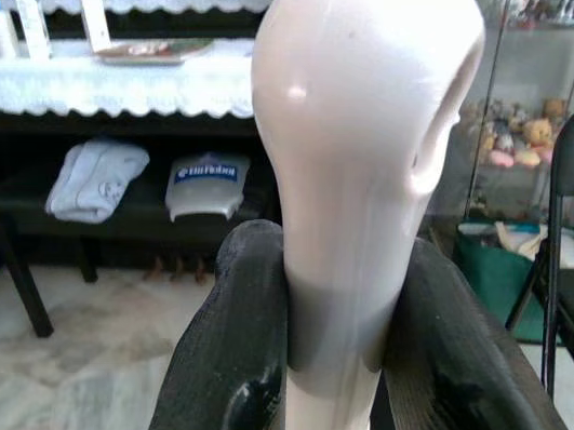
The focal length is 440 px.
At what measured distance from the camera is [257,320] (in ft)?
0.205

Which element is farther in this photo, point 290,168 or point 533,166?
point 533,166

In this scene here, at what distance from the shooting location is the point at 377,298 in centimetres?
7.2

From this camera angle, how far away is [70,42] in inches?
42.69

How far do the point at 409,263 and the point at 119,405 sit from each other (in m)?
1.108

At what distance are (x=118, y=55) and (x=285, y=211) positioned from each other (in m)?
0.941

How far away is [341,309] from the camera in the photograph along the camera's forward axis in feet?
0.237

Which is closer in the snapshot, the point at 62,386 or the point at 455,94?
the point at 455,94

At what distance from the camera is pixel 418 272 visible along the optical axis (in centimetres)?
7.5

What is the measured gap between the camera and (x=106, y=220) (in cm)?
95.7

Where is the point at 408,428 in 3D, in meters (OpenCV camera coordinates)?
(0.020, 0.035, 0.070)

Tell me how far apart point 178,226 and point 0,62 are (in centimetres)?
50.8

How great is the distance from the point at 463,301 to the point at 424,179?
0.83 inches

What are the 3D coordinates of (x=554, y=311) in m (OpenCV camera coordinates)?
(0.463, 0.168, 0.738)

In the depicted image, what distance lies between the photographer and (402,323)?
7.4cm

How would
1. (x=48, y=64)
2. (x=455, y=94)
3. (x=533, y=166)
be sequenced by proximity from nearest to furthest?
(x=455, y=94) → (x=48, y=64) → (x=533, y=166)

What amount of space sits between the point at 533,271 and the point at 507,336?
2.863 ft

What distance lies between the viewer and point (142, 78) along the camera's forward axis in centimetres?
89.2

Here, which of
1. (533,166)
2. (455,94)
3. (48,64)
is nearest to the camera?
(455,94)

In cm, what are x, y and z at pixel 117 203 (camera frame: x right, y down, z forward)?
(-36.5, -2.5, 95.3)

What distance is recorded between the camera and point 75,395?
3.410 feet

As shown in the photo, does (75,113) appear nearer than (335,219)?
No

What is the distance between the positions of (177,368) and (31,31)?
1100 millimetres
